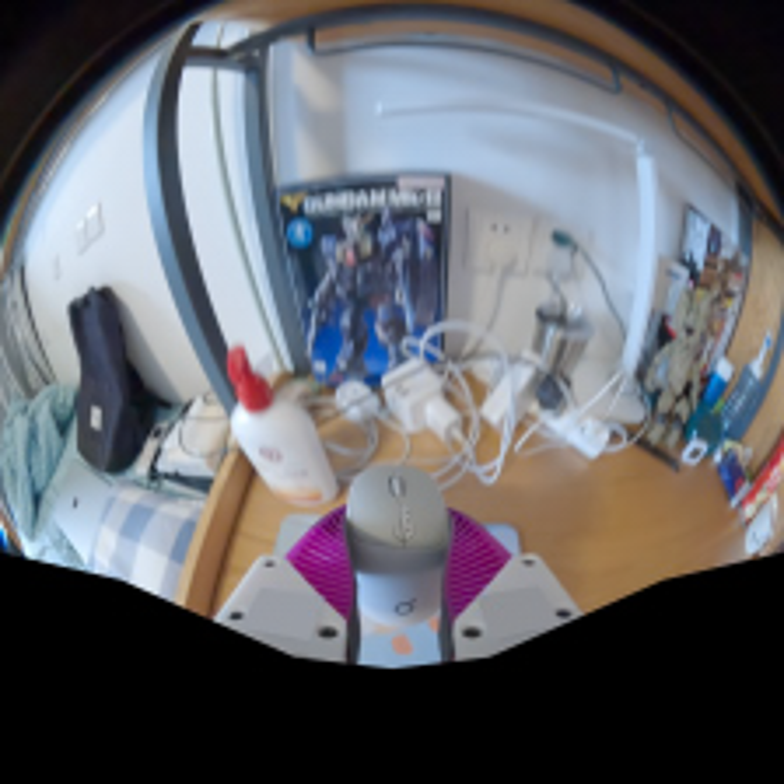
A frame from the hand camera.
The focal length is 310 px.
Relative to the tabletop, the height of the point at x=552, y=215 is 25.7 cm.
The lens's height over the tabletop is 31.6 cm.
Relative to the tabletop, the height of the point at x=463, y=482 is 0.0 cm.
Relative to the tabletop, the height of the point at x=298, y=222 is 25.8 cm.
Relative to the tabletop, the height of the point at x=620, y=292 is 15.9 cm.
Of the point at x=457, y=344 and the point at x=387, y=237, the point at x=387, y=237 is higher.
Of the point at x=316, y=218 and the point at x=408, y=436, the point at x=408, y=436 is lower.
